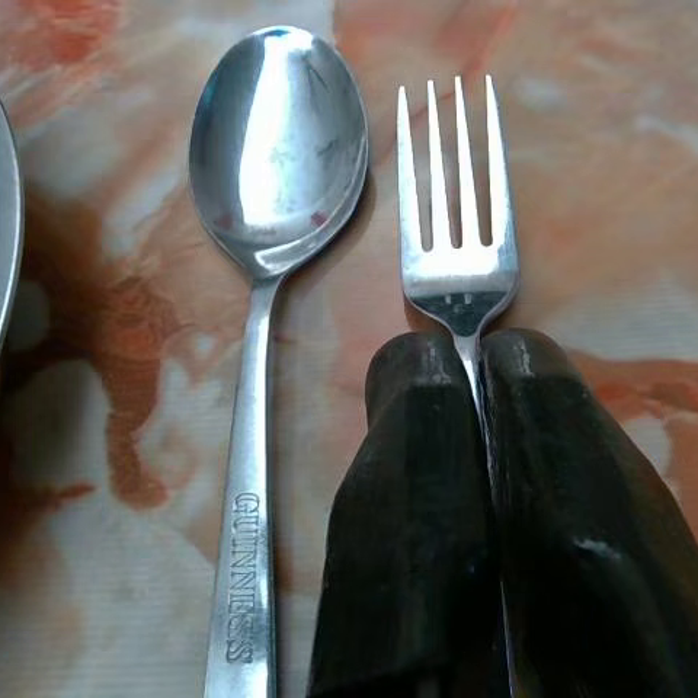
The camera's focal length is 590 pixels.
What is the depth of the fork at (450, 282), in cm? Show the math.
Physical size ≈ 2.4 cm
Opposite edges: (403, 285), (518, 280)
Apparent size = √((518 - 403)² + (285 - 280)²) = 115 px
Distance from the camera = focal length · physical size / apparent size = 590 · 2.4 / 115 = 12.3 cm
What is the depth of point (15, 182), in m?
0.108
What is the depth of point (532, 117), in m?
0.144
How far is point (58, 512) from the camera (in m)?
0.111
